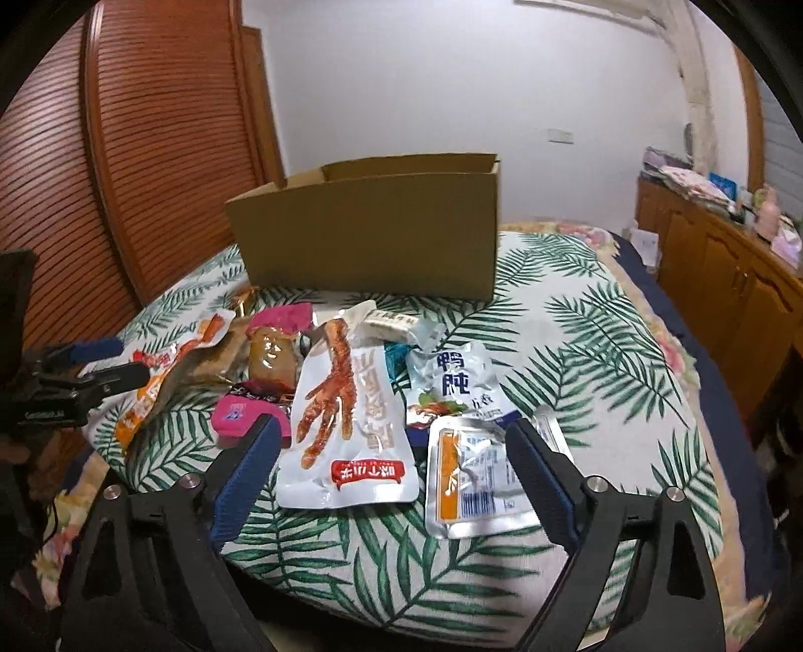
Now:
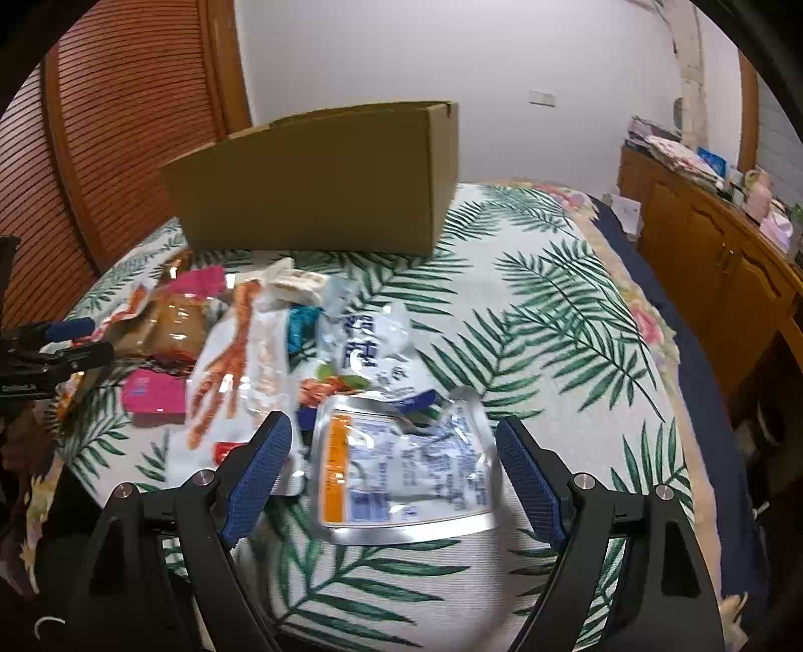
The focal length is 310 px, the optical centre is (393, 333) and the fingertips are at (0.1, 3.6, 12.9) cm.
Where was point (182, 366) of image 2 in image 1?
[278, 394]
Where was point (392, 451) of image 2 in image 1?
[497, 456]
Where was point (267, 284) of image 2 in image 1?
[359, 323]
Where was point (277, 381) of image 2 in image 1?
[382, 407]
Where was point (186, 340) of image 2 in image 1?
[282, 371]
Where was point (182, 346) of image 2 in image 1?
[279, 375]
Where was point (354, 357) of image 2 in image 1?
[452, 386]
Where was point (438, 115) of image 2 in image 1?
[497, 177]
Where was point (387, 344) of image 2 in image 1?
[476, 376]
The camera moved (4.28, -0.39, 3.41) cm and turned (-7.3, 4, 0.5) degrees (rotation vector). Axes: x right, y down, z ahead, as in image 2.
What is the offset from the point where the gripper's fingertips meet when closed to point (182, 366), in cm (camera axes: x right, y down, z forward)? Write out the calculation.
Match in image 1: (278, 394)
Lens distortion: too large to triangulate
Estimated depth ≈ 16.6 cm
Right of the camera ≈ -13.7 cm
Down from the camera ≈ 2.2 cm
Offset = (right, down, depth) − fingertips = (-13.7, 2.2, 16.6) − (0.1, 3.6, 12.9) = (-13.8, -1.4, 3.7) cm
Would closing now pinch that exact spot? no
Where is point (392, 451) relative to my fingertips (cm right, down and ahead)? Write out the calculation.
Match in image 1: (497, 456)
Lens distortion: too large to triangulate
Estimated depth ≈ 11.9 cm
Right of the camera ≈ 0.0 cm
Down from the camera ≈ 4.8 cm
Offset = (right, down, depth) − fingertips = (0.0, 4.8, 11.9) − (0.1, 3.6, 12.9) = (-0.1, 1.2, -1.0) cm
Would closing now pinch that exact spot? yes
